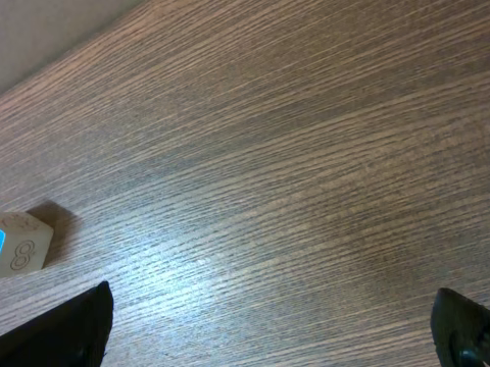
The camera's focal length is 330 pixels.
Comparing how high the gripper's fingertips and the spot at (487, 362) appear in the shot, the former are higher.
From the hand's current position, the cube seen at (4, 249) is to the left.
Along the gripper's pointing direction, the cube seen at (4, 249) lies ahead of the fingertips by 7.3cm.
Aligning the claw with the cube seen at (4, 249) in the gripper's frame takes 14.5cm to the left and 3.5cm down.
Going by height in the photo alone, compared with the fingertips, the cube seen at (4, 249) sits higher.
